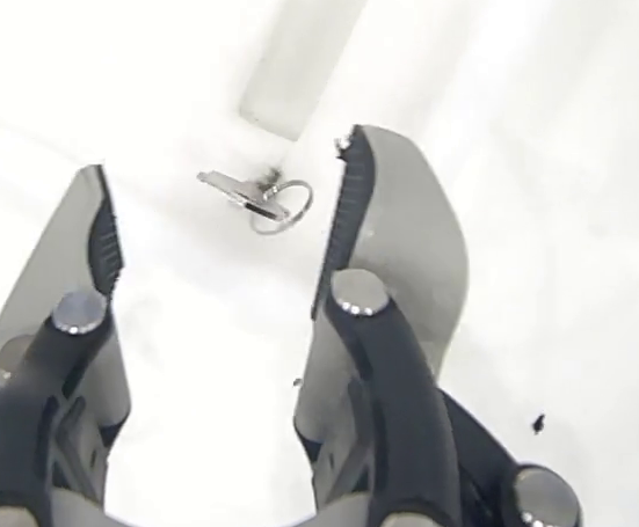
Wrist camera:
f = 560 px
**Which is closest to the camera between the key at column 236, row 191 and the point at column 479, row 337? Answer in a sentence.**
When the key at column 236, row 191 and the point at column 479, row 337 are compared by distance to the camera, the closer is the key at column 236, row 191.

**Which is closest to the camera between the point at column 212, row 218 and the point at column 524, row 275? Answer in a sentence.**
When the point at column 212, row 218 and the point at column 524, row 275 are compared by distance to the camera, the closer is the point at column 212, row 218.

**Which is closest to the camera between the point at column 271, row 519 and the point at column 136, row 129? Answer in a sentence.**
When the point at column 271, row 519 and the point at column 136, row 129 are compared by distance to the camera, the closer is the point at column 136, row 129.

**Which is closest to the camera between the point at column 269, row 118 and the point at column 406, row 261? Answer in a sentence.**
When the point at column 269, row 118 and the point at column 406, row 261 are compared by distance to the camera, the closer is the point at column 406, row 261.

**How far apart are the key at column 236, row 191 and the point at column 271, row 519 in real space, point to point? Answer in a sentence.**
A straight line from the key at column 236, row 191 to the point at column 271, row 519 would be 5.9 inches long.

